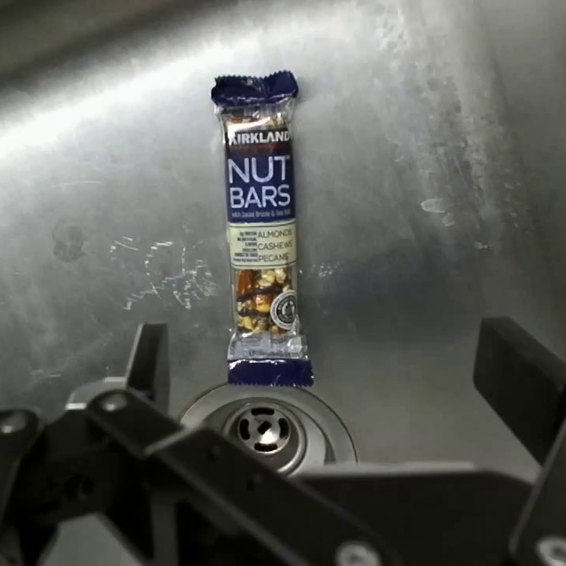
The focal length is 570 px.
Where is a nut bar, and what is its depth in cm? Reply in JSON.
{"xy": [270, 362], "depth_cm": 30.9}
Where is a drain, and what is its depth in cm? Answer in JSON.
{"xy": [277, 419], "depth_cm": 35.0}
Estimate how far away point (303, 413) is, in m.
0.340
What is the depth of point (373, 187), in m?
0.296
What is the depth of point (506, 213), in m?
0.283
